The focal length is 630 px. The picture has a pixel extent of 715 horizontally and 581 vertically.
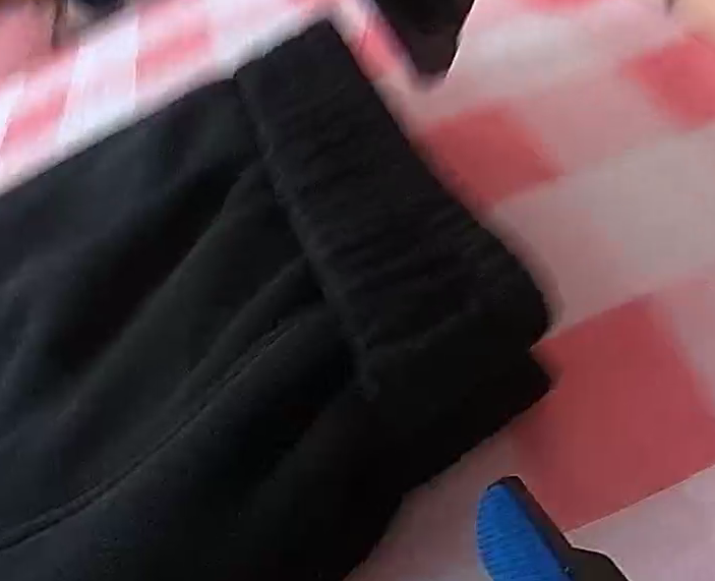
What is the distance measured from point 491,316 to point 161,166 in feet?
0.501

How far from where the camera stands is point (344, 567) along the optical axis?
0.469 feet

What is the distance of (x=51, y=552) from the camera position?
0.496ft

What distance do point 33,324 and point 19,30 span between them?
1302 millimetres

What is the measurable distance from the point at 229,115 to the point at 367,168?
0.080 m

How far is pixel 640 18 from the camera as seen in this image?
0.258m

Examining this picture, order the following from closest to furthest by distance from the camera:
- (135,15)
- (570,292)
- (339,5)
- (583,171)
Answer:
(570,292) < (583,171) < (339,5) < (135,15)

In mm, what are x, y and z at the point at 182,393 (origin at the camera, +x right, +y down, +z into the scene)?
(-49, 29, 174)

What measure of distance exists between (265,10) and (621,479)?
1.133 ft

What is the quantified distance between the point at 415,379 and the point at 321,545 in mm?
45

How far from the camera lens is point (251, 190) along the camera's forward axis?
0.212m

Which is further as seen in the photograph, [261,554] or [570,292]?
[570,292]

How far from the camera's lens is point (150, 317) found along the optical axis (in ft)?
0.650

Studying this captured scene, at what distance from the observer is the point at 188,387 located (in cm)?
17.4

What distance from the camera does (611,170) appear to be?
20.3 cm

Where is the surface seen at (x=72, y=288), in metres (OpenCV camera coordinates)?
(-0.102, -0.001, 0.212)

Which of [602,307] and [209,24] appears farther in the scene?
[209,24]

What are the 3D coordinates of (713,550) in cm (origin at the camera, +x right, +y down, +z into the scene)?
(8.6, 5.7, 12.0)

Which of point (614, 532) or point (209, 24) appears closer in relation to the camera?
point (614, 532)

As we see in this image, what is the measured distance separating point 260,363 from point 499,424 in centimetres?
6.4

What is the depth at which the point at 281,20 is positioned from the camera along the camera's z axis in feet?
1.167

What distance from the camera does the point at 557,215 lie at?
198mm

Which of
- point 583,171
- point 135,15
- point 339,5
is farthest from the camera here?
point 135,15
